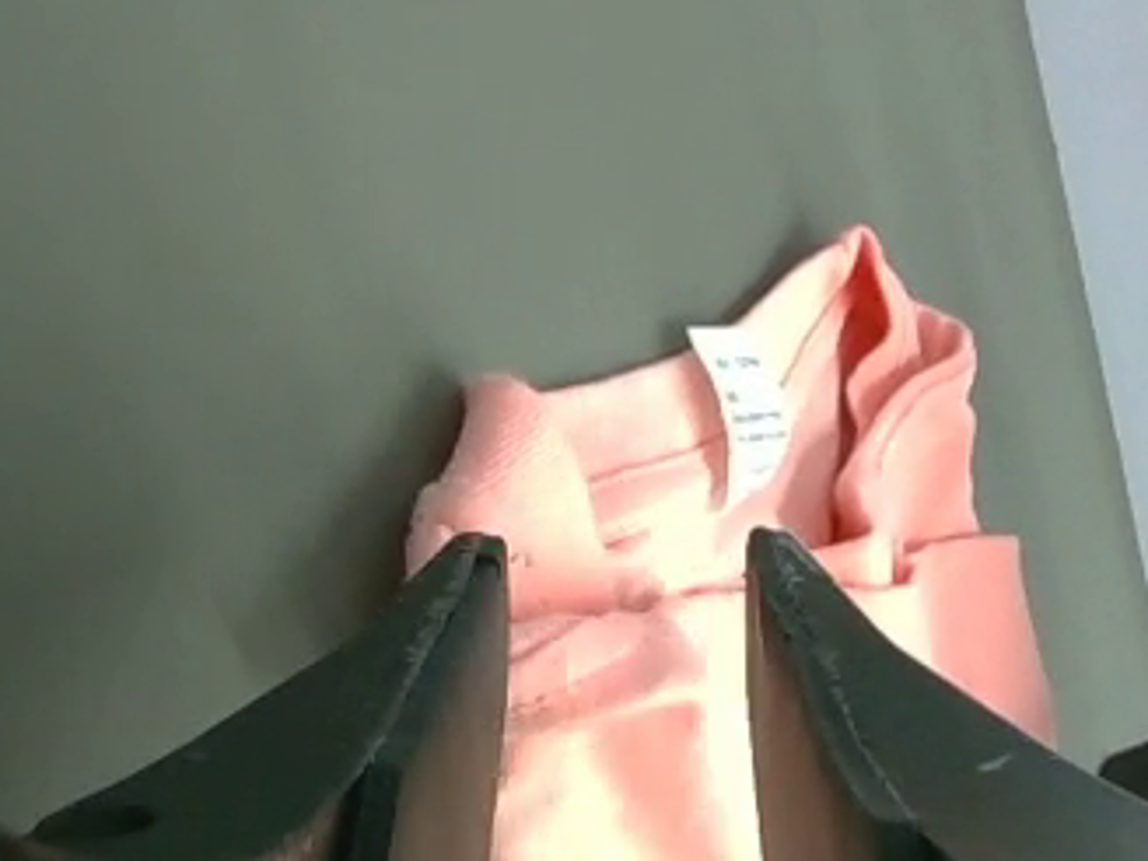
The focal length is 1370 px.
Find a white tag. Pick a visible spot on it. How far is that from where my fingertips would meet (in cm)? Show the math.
Where the fingertips would meet: at (621, 563), depth ≈ 14.9 cm
White tag: at (754, 404), depth ≈ 26.7 cm
Ahead = object depth − fingertip depth = 26.7 − 14.9 = 11.8 cm
Right of the fingertips ≈ 2.7 cm
Down from the fingertips ≈ -1.6 cm
Total distance = √(ahead² + right² + down²) = √(11.8² + 2.7² + (-1.6)²) = 12.2 cm
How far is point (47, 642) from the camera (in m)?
0.135
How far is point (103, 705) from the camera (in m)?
0.140
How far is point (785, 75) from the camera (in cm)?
33.2
